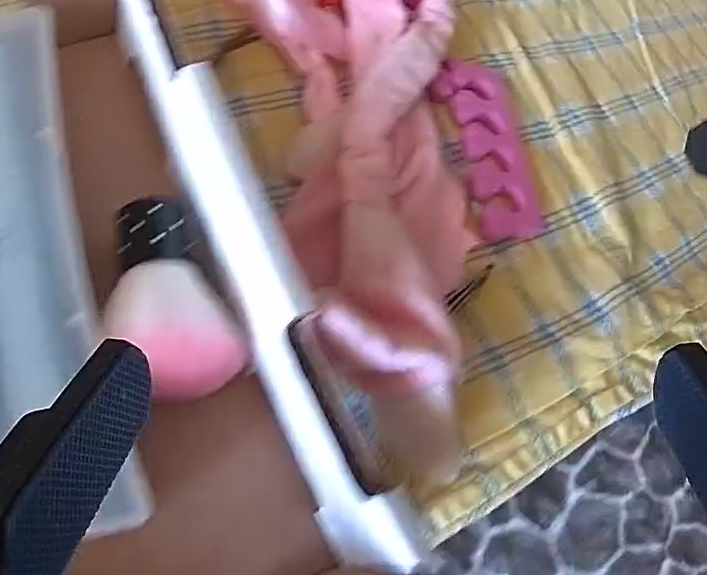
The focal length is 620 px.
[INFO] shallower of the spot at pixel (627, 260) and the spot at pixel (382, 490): The spot at pixel (382, 490)
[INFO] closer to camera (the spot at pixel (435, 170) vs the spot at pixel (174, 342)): The spot at pixel (174, 342)
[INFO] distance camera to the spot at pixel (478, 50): 12.1 in
